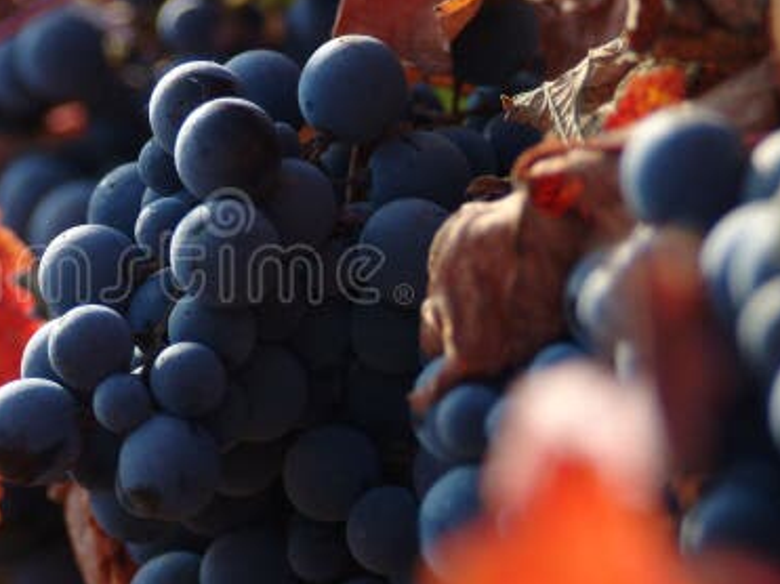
Please give distance of the bunch of grapes @ [255, 358] from the single round grape @ [682, 169].
0.074 m
Please give distance of pixel [5, 61] from pixel [175, 456].
0.133 m
Please give distance of pixel [223, 389] from pixel [110, 116].
0.116 m
please estimate depth for the single round grape @ [682, 169]
0.294 m
What depth does the camera see the bunch of grapes @ [255, 358] at?
0.350 m
Of pixel [110, 116] and pixel [175, 456], which lies nearer to the camera?
pixel [175, 456]
Camera-to-pixel [5, 61] range?
0.455 m
